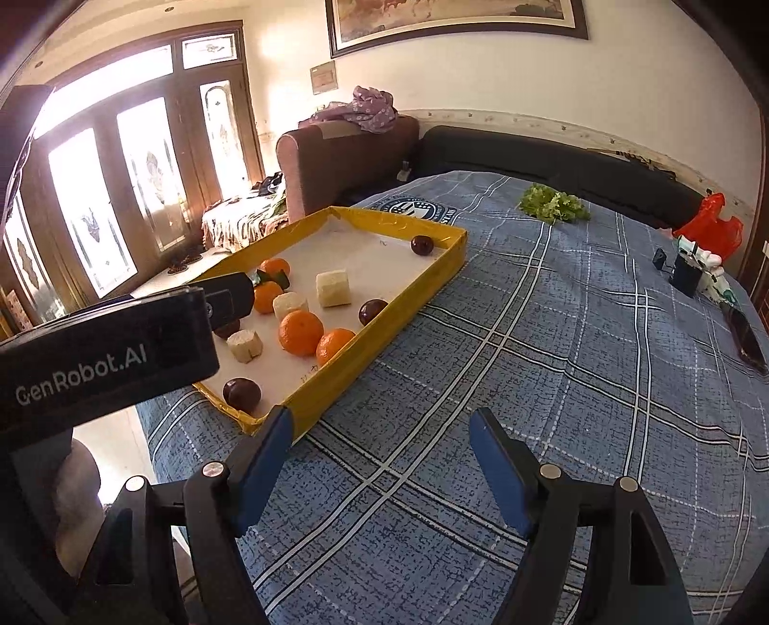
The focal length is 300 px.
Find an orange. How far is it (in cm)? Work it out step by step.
Pixel: (300, 331)
Opposite edges: (290, 353), (309, 312)
Size in the image = √((309 - 290)² + (353 - 312)²) = 45 px
Actual size ≈ 3.7 cm
Depth = focal length × actual size / size in the image = 300 × 3.7 / 45 = 24.7 cm
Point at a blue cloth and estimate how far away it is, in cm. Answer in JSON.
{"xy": [559, 328], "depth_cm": 25.3}
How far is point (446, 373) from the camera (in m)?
0.228
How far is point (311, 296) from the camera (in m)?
0.315
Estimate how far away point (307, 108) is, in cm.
210.2
